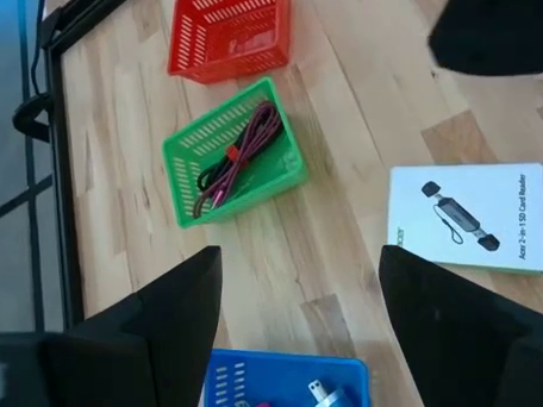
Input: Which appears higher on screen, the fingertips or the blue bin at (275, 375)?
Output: The fingertips.
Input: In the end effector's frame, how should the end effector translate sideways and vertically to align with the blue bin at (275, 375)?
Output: Left: 0.5 centimeters / down: 23.7 centimeters.
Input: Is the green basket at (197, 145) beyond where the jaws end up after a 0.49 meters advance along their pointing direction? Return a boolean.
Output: False
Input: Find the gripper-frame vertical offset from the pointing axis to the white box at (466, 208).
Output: Down: 6.4 centimeters.
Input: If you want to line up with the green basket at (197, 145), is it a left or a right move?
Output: Left.
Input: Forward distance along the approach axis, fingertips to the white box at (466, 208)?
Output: 20.3 centimeters.
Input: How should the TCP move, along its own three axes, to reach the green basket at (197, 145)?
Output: Left: 9.8 centimeters / down: 4.5 centimeters / forward: 35.8 centimeters.
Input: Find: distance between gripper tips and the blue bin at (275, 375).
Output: 30.9 centimeters.
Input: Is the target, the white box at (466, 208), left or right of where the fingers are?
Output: Right.
